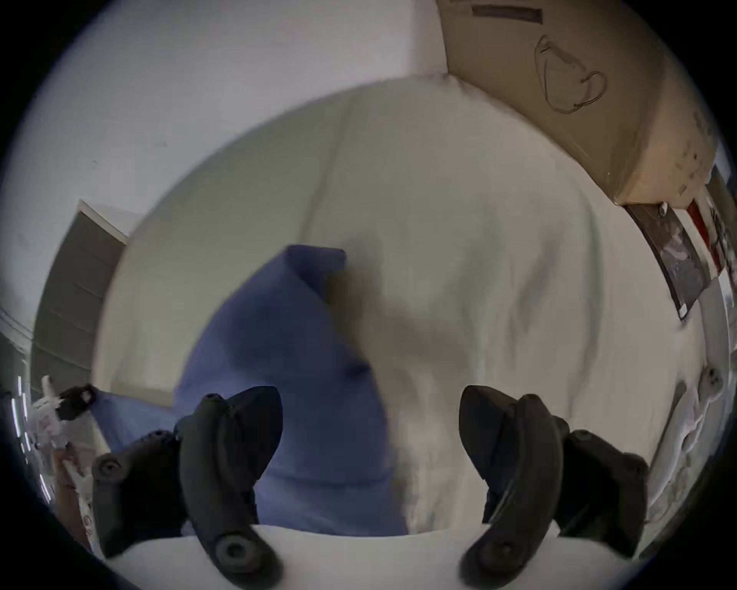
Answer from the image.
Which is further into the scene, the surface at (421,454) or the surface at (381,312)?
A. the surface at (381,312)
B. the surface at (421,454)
A
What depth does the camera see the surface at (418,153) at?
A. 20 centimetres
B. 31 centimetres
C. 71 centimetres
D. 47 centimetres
A
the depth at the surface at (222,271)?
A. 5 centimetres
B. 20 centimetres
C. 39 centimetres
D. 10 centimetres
B
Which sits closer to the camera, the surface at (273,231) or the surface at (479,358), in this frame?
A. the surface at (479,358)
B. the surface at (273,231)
A
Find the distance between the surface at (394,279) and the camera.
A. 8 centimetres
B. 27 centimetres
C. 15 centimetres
C
